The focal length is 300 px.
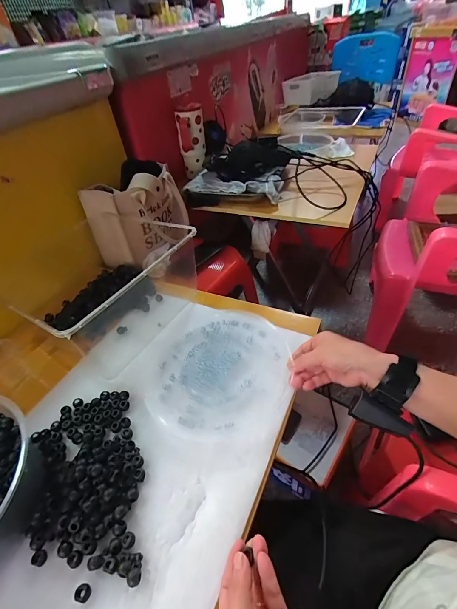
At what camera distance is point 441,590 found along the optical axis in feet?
0.976

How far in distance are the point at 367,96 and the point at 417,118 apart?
91.0 cm

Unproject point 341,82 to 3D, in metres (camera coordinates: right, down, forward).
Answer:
(0.579, -1.136, 1.540)

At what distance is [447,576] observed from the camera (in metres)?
0.307

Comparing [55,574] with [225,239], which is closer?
[55,574]

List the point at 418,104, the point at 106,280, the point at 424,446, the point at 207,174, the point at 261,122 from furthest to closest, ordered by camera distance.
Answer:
the point at 418,104, the point at 261,122, the point at 207,174, the point at 106,280, the point at 424,446

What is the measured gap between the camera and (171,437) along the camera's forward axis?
1.483 ft

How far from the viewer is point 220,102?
1.260 m

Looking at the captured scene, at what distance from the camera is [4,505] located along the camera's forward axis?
34.0cm

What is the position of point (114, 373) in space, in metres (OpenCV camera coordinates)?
(-0.207, 0.126, 0.548)

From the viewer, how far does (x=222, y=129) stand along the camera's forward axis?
118.8 centimetres

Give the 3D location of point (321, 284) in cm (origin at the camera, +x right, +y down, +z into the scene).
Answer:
(42.5, -9.3, 137.6)

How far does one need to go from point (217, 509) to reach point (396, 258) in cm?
93.9

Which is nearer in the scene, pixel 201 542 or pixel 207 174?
pixel 201 542

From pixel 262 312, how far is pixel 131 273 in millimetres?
365

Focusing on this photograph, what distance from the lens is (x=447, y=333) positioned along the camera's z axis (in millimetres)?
1182

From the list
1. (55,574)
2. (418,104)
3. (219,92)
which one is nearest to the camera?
(55,574)

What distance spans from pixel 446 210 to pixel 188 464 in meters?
1.365

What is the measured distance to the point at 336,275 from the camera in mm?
1400

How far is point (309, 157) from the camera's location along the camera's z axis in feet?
3.052

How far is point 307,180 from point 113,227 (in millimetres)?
608

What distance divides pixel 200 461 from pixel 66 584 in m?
0.193

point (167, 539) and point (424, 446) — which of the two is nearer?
point (167, 539)
